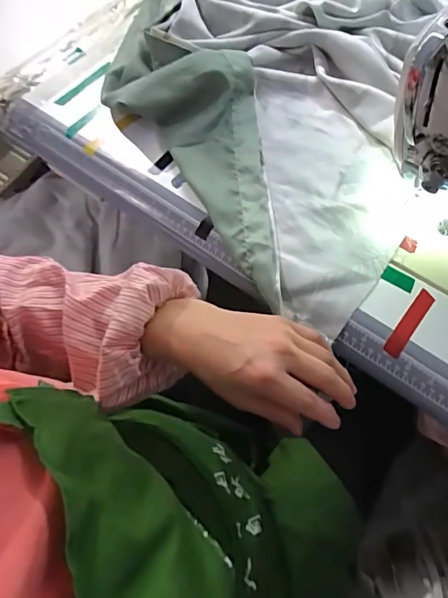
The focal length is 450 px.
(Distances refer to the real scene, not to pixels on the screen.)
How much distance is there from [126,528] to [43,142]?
558mm

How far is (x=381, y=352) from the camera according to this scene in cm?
42.8

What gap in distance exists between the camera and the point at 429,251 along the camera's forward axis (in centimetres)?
44.7

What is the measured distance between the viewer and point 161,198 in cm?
56.6

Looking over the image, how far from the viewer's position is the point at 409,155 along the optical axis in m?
0.383

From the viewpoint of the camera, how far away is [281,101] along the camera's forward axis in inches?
22.96

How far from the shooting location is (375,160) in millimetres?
504

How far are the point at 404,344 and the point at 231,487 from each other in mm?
225

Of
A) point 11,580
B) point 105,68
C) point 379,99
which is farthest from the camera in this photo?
point 105,68

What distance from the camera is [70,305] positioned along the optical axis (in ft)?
1.308

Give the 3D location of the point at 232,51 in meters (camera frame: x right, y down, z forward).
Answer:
(0.022, -0.332, 0.574)

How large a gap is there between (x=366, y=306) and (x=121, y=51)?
51.4 cm

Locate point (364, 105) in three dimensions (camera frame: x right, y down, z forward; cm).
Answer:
(18.6, -25.2, 52.1)

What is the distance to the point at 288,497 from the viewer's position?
553mm

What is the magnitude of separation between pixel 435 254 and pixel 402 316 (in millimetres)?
84

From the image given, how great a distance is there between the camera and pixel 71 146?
2.115ft

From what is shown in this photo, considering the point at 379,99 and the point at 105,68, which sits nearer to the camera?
the point at 379,99

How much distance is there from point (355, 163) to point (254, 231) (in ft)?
0.498

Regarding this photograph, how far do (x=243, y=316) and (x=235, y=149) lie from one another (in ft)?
0.899

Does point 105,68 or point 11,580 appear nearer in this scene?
point 11,580

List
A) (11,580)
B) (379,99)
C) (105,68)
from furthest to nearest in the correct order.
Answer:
(105,68) > (379,99) > (11,580)

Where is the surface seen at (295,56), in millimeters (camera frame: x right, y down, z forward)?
(111, -354, 603)
